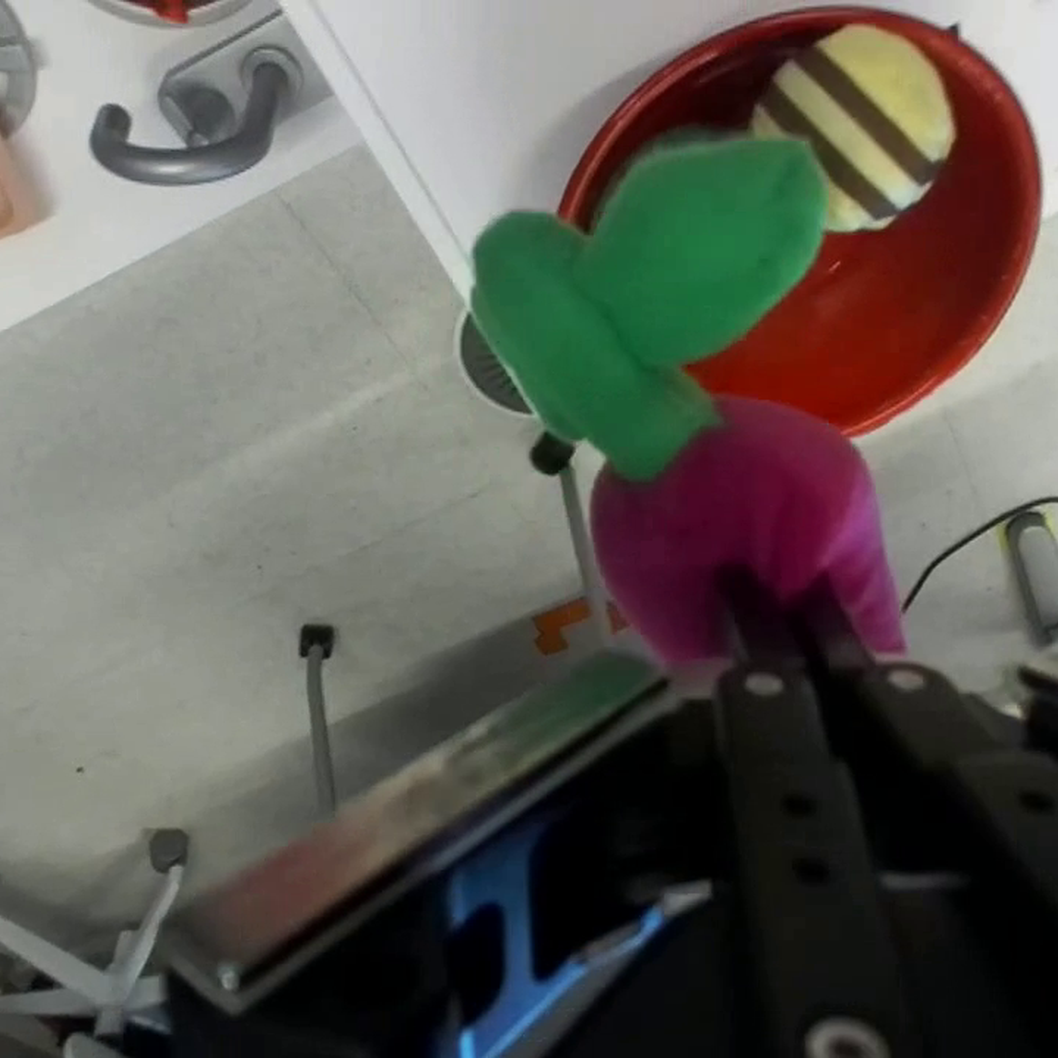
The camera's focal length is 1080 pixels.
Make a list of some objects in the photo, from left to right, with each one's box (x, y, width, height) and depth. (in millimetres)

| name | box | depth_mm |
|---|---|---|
| gray faucet | [90, 47, 214, 138] | 580 |
| orange tape | [532, 598, 97, 57] | 1723 |
| red bowl | [560, 7, 480, 428] | 396 |
| yellow striped plush toy | [751, 25, 204, 207] | 277 |

